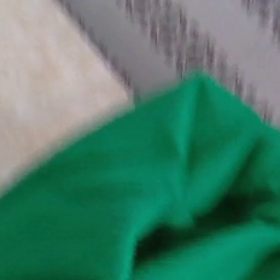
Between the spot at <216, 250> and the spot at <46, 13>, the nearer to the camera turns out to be the spot at <216, 250>.
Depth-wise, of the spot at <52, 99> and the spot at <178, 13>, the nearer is the spot at <52, 99>.
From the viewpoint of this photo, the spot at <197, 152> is 15.0 centimetres away.
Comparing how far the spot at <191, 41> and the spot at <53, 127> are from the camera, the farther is the spot at <191, 41>.
